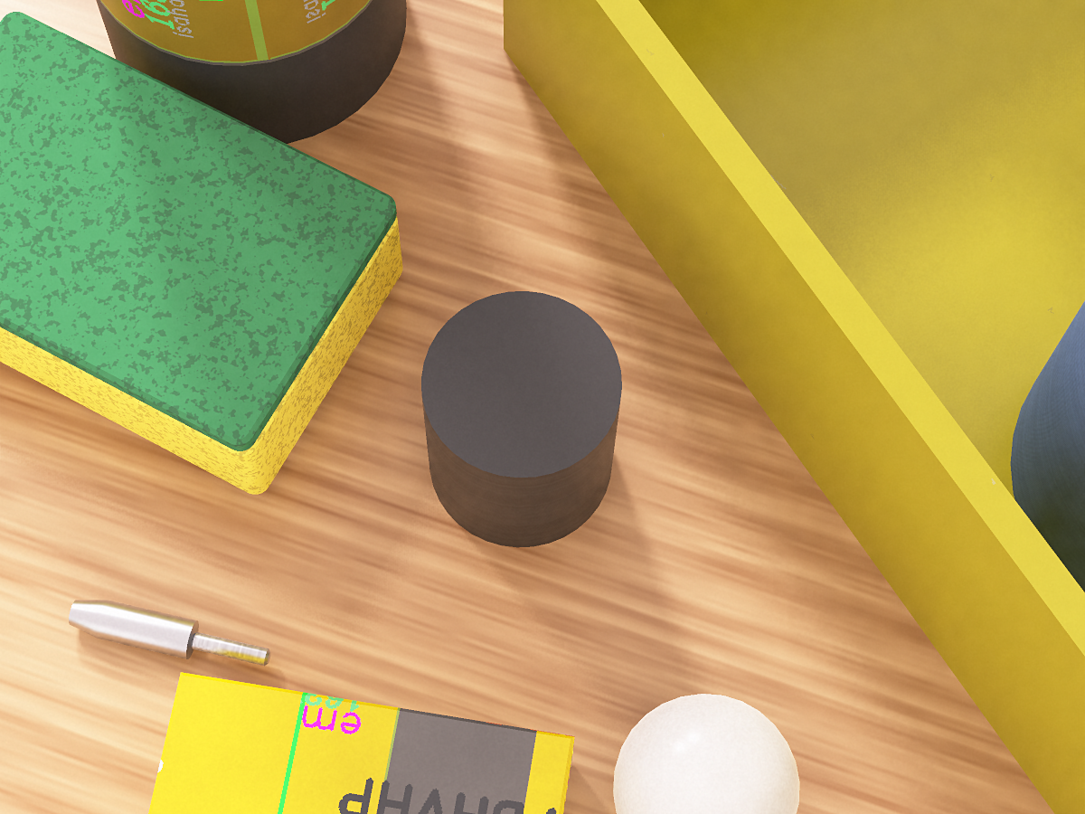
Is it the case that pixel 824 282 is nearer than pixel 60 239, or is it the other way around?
pixel 824 282

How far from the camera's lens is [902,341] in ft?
1.681

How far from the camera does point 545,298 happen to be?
46.4 cm

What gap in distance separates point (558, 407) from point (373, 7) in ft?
0.380

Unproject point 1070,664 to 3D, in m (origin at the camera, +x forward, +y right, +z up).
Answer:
(0.420, 0.104, -0.051)

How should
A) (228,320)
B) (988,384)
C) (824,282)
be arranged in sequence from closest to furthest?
(824,282) → (228,320) → (988,384)

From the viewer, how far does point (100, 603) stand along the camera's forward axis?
0.481 metres

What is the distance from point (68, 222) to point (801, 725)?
20.2 centimetres

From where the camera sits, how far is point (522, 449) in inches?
17.78

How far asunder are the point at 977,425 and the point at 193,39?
0.670 feet

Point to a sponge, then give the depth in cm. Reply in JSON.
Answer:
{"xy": [175, 258], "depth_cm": 48.1}

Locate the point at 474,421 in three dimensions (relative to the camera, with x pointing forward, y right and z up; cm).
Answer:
(45.4, -1.5, -0.3)

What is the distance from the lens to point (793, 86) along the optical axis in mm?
537

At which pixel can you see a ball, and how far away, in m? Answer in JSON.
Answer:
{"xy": [705, 761], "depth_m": 0.438}

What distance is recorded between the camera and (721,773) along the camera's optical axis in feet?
1.433

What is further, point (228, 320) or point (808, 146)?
point (808, 146)

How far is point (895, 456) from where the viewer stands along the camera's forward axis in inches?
17.53

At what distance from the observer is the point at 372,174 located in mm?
530

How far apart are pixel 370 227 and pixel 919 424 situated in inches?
5.34
